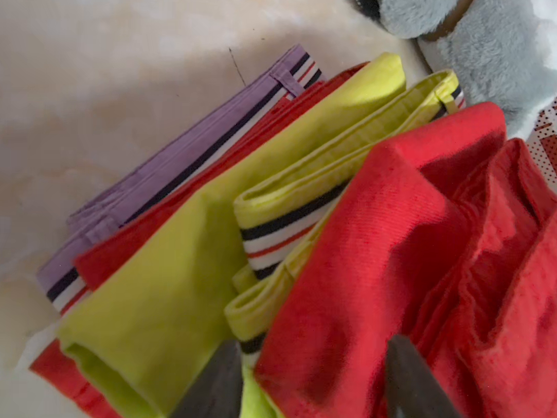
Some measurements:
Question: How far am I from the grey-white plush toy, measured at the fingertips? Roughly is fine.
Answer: 34 cm

